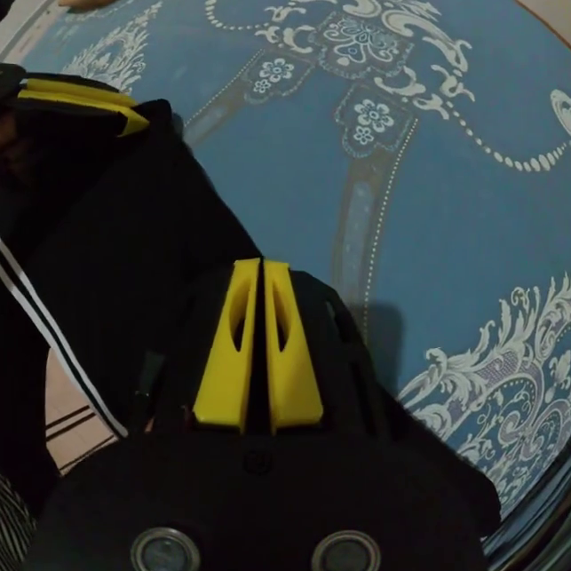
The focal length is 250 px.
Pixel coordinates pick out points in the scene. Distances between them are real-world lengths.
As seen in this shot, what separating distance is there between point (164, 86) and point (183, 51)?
107mm

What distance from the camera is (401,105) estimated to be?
1.054 feet

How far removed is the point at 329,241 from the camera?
0.335 m

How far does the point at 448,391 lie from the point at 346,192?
12.81 inches

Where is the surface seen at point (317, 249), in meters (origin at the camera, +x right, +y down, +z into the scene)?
(0.044, -0.048, 0.337)

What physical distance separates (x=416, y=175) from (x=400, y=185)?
3.4 centimetres

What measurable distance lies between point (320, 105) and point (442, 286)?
329 millimetres

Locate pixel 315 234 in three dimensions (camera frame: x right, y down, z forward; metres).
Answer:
(0.042, -0.069, 0.337)

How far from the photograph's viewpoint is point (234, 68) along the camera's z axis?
13.79 inches

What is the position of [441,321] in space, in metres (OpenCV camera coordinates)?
(0.221, 0.053, 0.317)

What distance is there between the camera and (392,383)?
323 millimetres

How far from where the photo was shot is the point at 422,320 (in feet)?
1.052

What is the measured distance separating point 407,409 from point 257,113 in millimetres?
510

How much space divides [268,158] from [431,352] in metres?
0.366

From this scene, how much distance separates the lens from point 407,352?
1.057 ft

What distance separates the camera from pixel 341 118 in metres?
0.332

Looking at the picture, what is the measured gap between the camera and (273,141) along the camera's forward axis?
343mm

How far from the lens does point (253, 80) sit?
347 mm
